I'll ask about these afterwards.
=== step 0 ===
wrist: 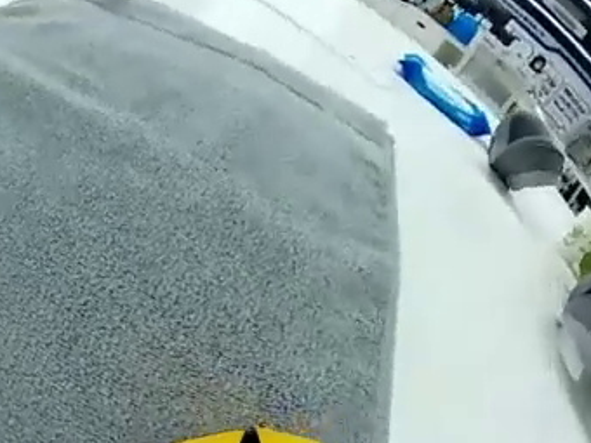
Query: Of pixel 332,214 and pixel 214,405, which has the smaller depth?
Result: pixel 214,405
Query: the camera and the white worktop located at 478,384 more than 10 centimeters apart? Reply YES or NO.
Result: YES.
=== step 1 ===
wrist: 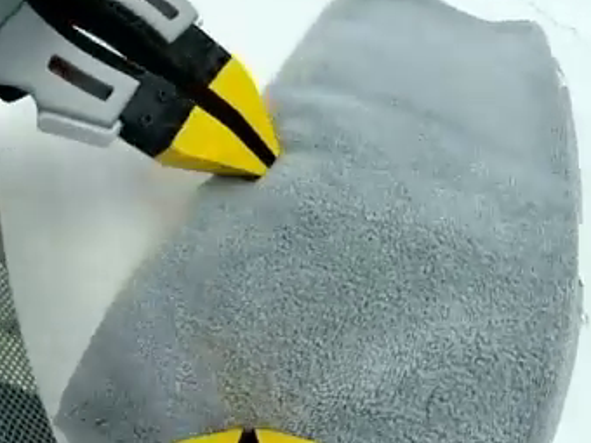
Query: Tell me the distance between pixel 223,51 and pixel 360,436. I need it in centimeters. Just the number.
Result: 16.0
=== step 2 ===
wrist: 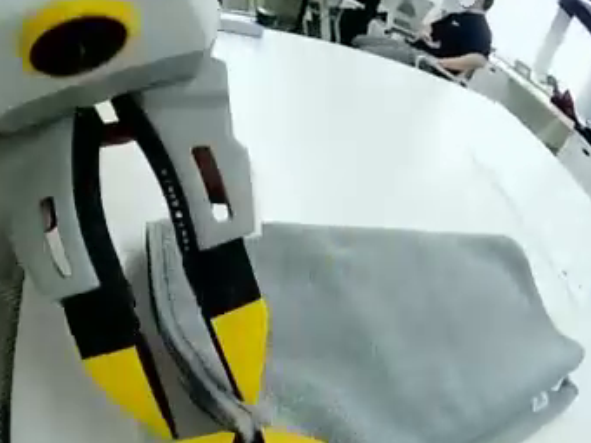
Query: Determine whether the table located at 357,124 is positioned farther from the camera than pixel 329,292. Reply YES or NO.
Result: YES.
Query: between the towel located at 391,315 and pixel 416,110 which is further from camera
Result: pixel 416,110
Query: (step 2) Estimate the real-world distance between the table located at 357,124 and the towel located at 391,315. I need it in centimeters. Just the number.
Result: 30.3
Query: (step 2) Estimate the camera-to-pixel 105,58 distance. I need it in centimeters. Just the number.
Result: 7.1
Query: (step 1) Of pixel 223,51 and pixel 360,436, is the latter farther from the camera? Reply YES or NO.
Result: NO.
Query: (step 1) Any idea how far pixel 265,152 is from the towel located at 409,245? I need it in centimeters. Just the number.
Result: 7.4
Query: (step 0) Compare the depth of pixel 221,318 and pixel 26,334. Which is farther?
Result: pixel 221,318
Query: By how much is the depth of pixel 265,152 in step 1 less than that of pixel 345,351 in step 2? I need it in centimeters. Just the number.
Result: 4.3
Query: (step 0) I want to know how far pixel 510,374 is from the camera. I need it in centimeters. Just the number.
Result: 21.5
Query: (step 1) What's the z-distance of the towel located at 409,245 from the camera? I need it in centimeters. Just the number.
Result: 14.2
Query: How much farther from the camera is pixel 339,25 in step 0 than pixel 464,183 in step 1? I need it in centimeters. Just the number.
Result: 40.0
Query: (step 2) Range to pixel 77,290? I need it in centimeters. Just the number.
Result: 10.6
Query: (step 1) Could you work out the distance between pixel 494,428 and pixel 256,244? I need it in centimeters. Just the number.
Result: 12.1
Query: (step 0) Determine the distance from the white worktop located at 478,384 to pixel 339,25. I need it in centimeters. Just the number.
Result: 57.0
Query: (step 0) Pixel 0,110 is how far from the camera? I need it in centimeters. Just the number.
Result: 13.9
